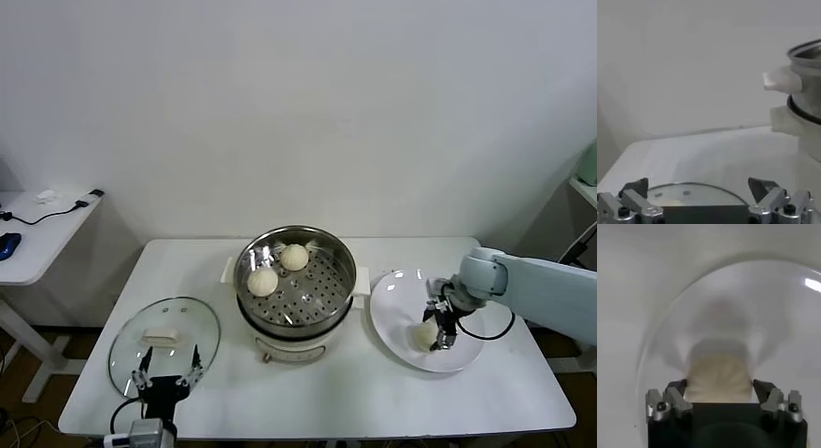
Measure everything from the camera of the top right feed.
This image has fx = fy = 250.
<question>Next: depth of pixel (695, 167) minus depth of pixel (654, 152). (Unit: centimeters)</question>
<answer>Just about -9.9 centimetres.</answer>
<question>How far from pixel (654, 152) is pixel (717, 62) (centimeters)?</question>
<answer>They're about 28.2 centimetres apart.</answer>
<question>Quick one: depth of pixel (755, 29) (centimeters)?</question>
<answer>Roughly 61.8 centimetres from the viewpoint.</answer>
